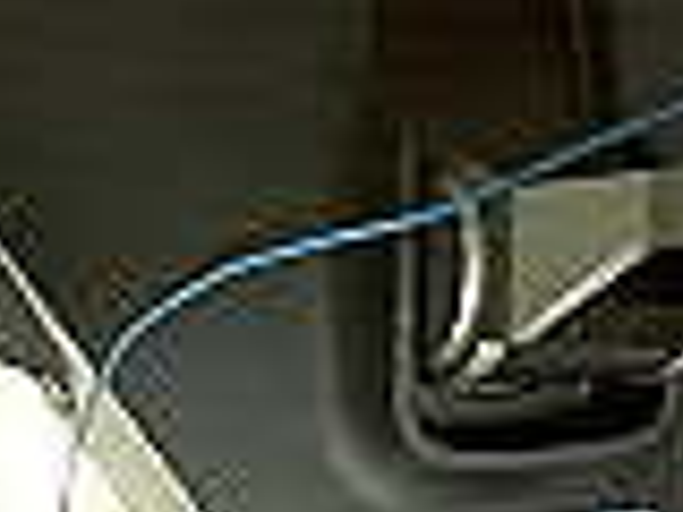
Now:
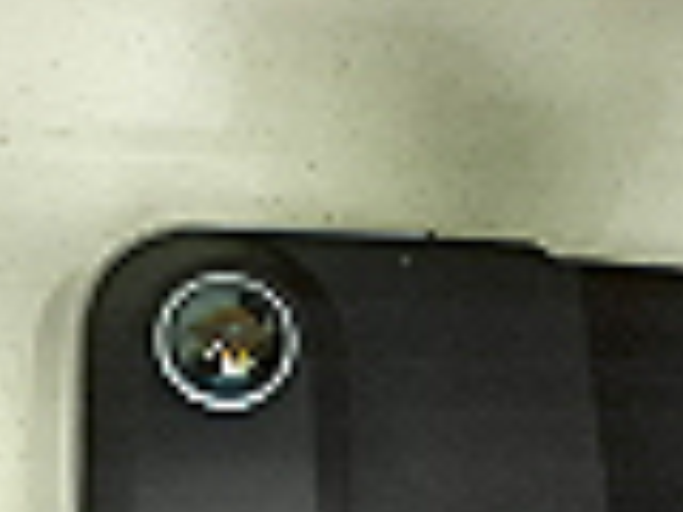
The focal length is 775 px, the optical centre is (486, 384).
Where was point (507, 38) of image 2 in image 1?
out of view
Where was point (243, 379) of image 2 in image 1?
out of view
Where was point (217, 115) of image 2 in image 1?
out of view
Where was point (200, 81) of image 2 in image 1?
out of view
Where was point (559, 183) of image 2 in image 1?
out of view
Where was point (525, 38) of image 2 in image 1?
out of view
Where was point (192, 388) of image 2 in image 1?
out of view
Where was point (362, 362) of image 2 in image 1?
out of view
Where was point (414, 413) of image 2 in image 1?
out of view
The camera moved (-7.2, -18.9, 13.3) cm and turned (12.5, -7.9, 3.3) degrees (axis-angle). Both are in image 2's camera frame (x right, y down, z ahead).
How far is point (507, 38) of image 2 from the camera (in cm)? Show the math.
Match in image 1: out of view, so can't triangulate
Depth ≈ 74.6 cm
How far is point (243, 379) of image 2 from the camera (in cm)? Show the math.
Match in image 1: out of view, so can't triangulate
Depth ≈ 31.1 cm
